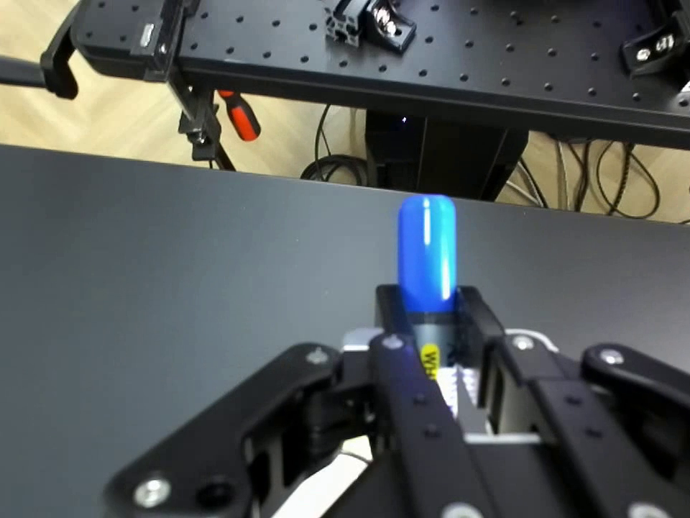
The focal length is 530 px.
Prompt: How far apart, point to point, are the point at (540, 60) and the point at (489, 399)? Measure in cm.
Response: Roughly 33.0 centimetres

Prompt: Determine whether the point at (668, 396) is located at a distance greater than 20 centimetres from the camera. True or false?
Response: False

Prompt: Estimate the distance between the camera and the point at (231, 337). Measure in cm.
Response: Roughly 38.8 centimetres

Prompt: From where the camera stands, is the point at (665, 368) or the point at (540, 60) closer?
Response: The point at (665, 368)

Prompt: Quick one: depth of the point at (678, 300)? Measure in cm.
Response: Roughly 37.5 centimetres

